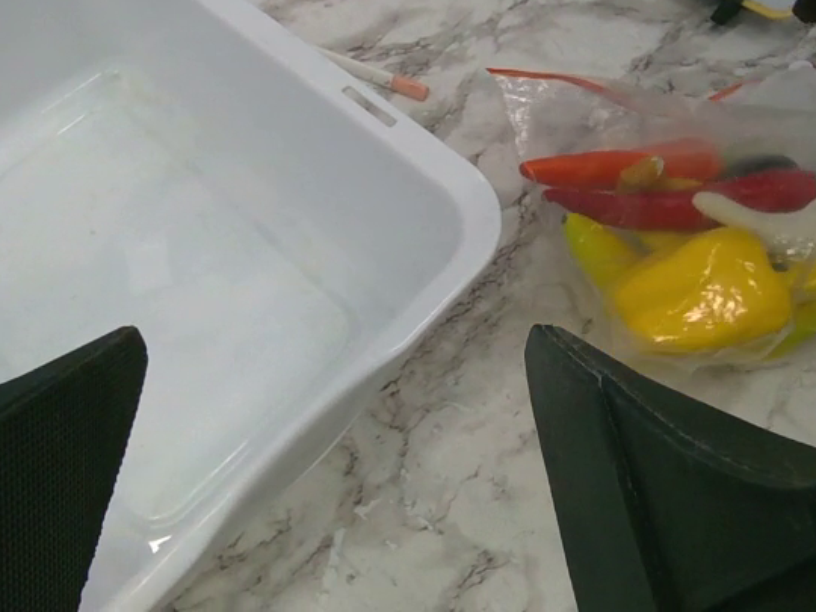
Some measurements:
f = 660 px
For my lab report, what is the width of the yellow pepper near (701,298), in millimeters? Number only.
56
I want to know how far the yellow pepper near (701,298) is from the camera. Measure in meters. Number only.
0.340
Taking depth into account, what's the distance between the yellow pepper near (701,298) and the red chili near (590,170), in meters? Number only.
0.126
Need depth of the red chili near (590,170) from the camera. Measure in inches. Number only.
17.1
